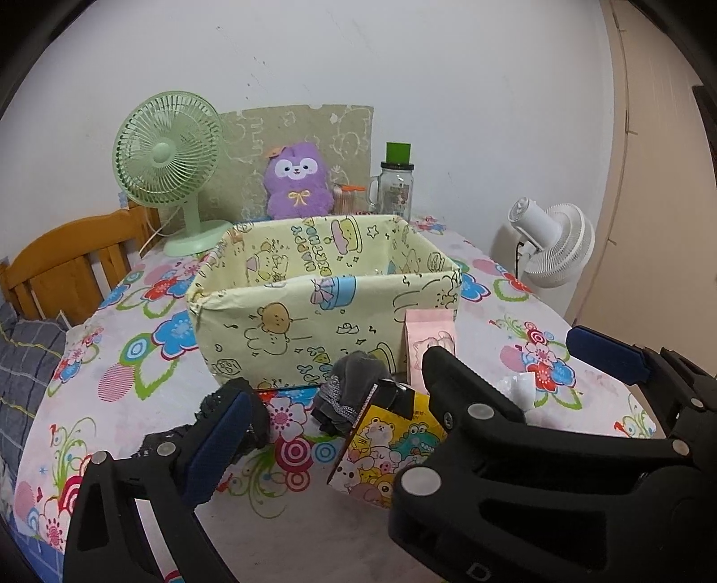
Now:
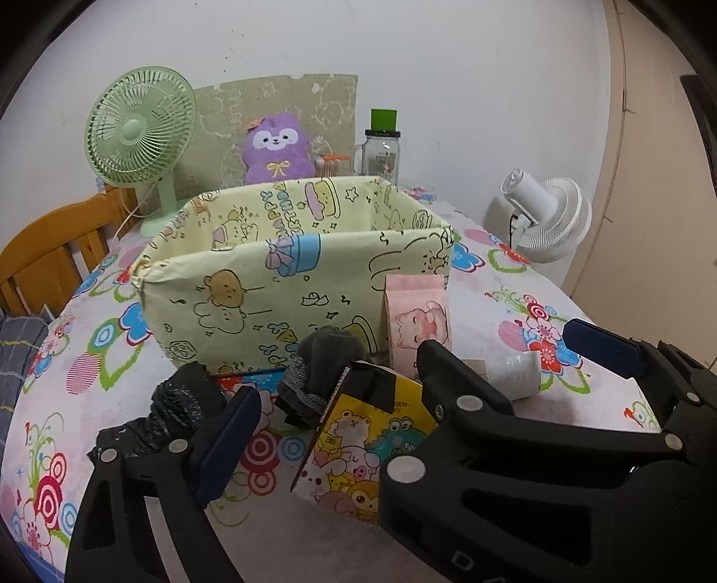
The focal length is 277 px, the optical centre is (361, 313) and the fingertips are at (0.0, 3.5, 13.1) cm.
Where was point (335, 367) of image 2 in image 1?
[364, 384]
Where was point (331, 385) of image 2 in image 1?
[361, 398]
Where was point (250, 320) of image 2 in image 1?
[293, 344]
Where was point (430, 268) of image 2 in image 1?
[442, 303]
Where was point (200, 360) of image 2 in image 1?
[245, 376]
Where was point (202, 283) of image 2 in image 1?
[256, 312]
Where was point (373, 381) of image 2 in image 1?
[396, 395]
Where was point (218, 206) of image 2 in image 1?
[252, 237]
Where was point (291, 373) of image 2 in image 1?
[328, 389]
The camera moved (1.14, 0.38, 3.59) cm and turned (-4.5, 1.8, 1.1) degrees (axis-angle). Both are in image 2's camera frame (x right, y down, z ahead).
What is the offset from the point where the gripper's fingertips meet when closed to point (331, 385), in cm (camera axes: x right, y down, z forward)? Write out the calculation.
Match in image 1: (361, 398)
Lens distortion: small
With the camera's turn undone = (361, 398) rotated by (4.5, -1.8, -1.1) degrees = (354, 375)
Disparity in x = 354 − 331 = 23 px
Pixels from centre = 354 − 361 = -7 px
Depth = (focal length × move right − pixels from centre × move ahead) / disparity = (277 × 1.14 − (-7) × 3.59) / 23 = (315.78 − (-25.13)) / 23 = 340.91 / 23 = 14.8 cm
Right of the camera = (x − centre x) × depth / focal length = (331 − 361) × 14.8 / 277 = -1.6 cm
Down from the camera = (y − centre y) × depth / focal length = (385 − 313) × 14.8 / 277 = 3.8 cm
Offset = (right, down, depth) − fingertips = (-1.6, 3.8, 14.8) − (0.0, 3.5, 13.1) = (-1.6, 0.3, 1.7) cm
Between the fingers? no
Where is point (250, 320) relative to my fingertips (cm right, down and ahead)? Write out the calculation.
Match in image 1: (293, 344)
Lens distortion: too large to triangulate
Depth by eye ≈ 15.4 cm
Right of the camera ≈ -6.5 cm
Down from the camera ≈ 0.4 cm
Offset = (right, down, depth) − fingertips = (-6.5, 0.4, 15.4) − (0.0, 3.5, 13.1) = (-6.5, -3.1, 2.3) cm
Between the fingers? no
